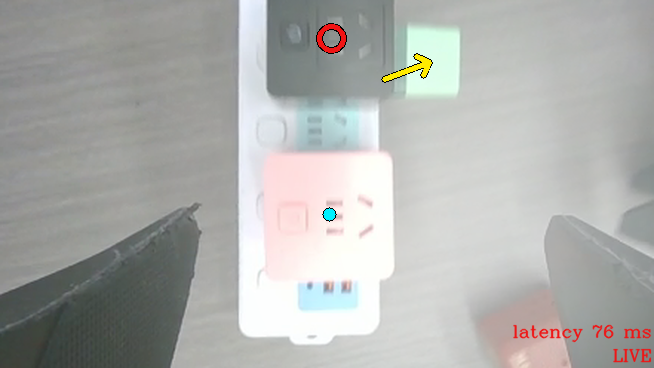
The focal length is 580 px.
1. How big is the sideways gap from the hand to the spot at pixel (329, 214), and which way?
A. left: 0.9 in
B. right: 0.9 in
A
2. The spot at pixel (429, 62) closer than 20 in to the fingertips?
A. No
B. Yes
B
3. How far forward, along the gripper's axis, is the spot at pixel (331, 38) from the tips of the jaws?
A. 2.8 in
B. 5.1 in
B
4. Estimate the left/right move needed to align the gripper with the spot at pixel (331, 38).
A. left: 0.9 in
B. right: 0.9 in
A
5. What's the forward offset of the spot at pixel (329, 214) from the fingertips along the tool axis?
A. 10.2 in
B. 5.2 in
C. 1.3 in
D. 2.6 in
D
